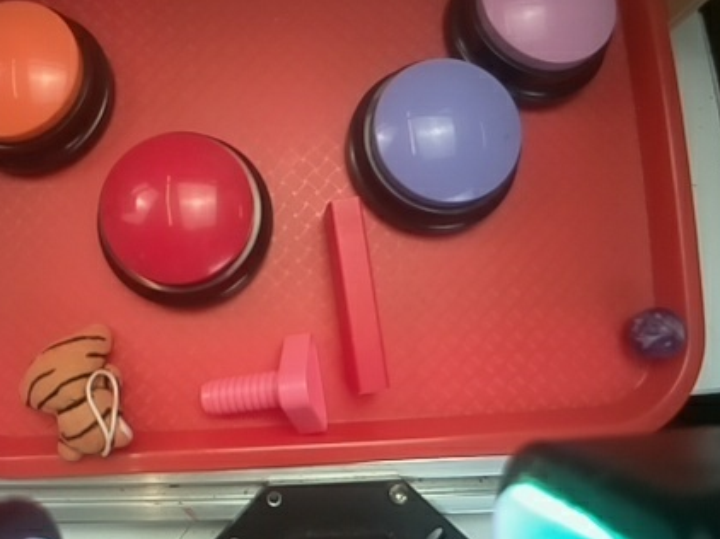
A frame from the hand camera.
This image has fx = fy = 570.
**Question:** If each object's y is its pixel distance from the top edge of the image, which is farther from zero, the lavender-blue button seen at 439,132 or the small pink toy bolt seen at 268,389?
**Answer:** The small pink toy bolt.

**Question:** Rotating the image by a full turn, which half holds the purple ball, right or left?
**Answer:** Right.

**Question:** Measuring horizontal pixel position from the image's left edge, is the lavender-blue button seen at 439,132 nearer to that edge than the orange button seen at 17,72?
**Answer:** No.

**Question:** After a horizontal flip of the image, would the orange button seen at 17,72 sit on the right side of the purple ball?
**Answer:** Yes.

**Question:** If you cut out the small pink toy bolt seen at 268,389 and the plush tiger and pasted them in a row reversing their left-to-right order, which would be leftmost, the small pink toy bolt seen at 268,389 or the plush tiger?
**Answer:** The small pink toy bolt.

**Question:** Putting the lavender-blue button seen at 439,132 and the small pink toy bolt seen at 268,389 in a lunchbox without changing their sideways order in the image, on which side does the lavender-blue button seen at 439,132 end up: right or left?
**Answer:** Right.

